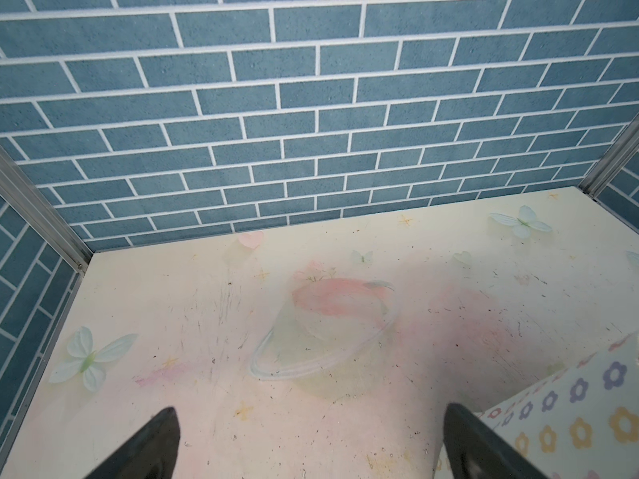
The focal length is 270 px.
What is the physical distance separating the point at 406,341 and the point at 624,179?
69.7 centimetres

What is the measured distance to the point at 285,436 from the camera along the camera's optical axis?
324 millimetres

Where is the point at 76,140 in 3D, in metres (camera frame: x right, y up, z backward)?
(-0.382, 0.144, -0.420)

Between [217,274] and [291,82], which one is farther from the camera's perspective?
[217,274]

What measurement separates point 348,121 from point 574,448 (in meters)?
0.47

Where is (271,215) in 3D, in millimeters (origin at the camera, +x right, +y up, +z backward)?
(-108, 46, -597)

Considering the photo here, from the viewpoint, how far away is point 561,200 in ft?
2.19

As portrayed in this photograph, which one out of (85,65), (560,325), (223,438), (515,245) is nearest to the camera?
(223,438)

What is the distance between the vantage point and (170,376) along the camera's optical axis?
0.37 meters

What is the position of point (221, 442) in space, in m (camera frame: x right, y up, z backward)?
(-0.124, -0.240, -0.317)

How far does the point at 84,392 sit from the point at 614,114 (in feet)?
3.53

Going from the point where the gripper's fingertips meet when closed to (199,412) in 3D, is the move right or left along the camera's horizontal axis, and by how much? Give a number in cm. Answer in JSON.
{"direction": "left", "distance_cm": 15.7}

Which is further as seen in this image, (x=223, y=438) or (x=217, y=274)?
(x=217, y=274)

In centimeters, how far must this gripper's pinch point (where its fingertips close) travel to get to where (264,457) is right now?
29.8

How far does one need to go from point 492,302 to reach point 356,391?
0.930ft

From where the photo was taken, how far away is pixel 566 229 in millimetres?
597

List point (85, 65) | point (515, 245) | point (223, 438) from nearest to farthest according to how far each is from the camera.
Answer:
1. point (223, 438)
2. point (85, 65)
3. point (515, 245)

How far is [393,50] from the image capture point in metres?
0.44

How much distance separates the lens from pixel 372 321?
43.7 cm

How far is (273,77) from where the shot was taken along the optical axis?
0.42m

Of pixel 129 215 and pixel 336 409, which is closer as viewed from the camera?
pixel 336 409

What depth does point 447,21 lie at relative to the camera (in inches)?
16.79

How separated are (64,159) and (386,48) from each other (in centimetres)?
53.6

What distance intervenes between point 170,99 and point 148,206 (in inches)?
8.13

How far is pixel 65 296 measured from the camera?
505 millimetres

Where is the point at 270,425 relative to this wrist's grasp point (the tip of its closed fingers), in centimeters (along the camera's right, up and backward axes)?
(-6.0, -17.0, -24.3)

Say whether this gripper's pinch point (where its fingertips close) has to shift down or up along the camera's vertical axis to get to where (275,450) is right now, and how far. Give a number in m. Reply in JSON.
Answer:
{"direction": "down", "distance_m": 0.188}
